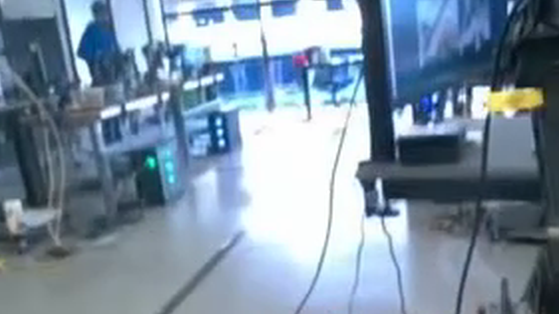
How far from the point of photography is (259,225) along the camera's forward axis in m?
4.39

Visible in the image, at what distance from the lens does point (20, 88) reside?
4604 mm

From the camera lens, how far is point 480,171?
1.07m

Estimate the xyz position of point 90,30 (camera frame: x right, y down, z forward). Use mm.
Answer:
(-1472, -976, 5323)

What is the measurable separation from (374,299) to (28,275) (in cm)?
218.3

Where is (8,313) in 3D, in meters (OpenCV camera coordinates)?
(-1.402, 0.817, 3.381)

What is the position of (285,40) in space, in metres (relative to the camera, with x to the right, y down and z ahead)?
(0.062, -0.953, 5.506)

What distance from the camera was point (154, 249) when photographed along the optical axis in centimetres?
416.9

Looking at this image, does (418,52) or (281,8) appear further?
(281,8)

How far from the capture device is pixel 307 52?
214.13 inches

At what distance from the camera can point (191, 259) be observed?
385.6 centimetres

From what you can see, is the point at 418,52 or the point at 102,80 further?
the point at 102,80

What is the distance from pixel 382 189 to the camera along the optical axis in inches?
46.57

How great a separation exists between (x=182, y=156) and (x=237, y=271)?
2.28 metres

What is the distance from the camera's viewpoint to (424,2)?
46.29 inches

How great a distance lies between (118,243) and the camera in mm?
4366

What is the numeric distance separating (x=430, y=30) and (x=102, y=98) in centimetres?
421.6

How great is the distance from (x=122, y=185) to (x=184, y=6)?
163.8cm

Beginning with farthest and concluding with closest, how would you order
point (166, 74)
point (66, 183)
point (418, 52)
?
1. point (166, 74)
2. point (66, 183)
3. point (418, 52)

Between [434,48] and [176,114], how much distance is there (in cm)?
454.8

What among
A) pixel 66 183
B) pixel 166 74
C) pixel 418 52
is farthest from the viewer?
pixel 166 74

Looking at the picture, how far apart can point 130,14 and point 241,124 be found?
1.33m
